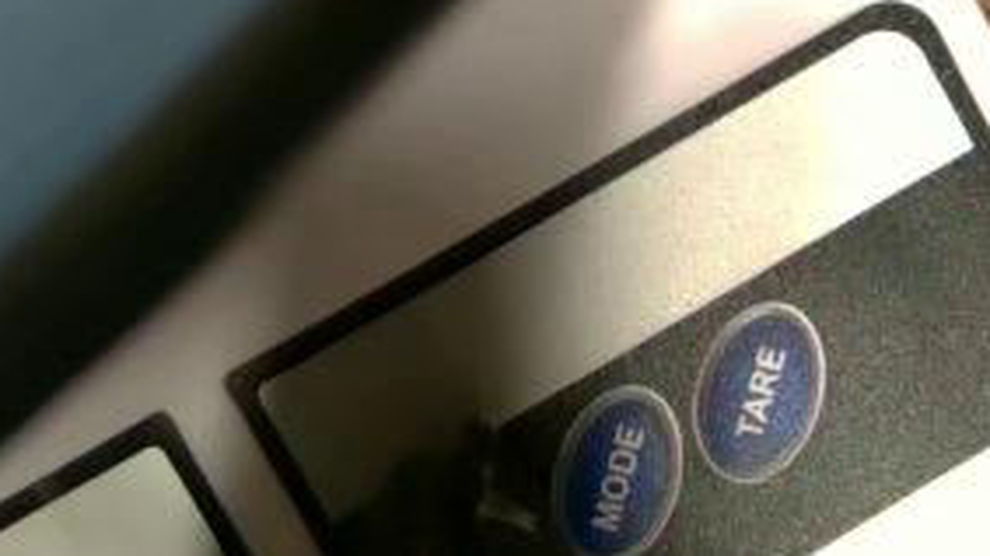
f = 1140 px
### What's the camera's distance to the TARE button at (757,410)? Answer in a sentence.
I'd say 9.8cm.

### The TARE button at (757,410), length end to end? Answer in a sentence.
That's around 1.6cm.

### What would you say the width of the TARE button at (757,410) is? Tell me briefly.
Around 1.1cm across.

